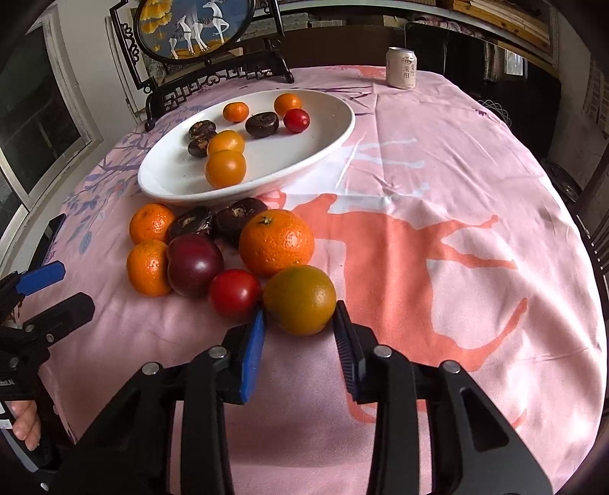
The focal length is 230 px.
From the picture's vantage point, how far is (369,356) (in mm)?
77

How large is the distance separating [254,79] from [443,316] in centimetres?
67.9

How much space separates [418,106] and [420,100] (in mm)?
31

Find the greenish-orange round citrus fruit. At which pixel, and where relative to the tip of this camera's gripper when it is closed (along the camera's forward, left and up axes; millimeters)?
(300, 300), offset (-25, 2, 13)

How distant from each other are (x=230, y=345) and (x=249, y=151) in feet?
0.710

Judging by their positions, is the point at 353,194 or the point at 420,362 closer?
the point at 420,362

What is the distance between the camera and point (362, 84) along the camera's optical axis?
1.234 feet

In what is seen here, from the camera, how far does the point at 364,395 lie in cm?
6.5

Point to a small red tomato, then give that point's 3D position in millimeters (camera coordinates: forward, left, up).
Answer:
(234,292), at (118, 35, -23)

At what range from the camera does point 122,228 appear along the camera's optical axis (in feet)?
0.684

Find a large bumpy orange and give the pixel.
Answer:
(277, 243)

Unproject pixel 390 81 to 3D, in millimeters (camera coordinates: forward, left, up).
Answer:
(365, -182, 343)

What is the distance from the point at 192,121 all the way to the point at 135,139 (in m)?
0.304

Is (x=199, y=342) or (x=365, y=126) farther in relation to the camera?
(x=365, y=126)

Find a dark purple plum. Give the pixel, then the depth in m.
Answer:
[195,265], 0.127 m

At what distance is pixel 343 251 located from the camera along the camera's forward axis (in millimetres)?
152

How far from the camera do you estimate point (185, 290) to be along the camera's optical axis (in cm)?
13.0

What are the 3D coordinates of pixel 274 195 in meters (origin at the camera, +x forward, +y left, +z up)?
(0.193, 0.023, 0.045)

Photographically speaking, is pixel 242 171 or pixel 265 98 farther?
pixel 265 98

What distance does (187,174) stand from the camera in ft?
0.765

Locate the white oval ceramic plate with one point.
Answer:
[327,141]

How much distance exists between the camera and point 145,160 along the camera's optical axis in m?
0.226
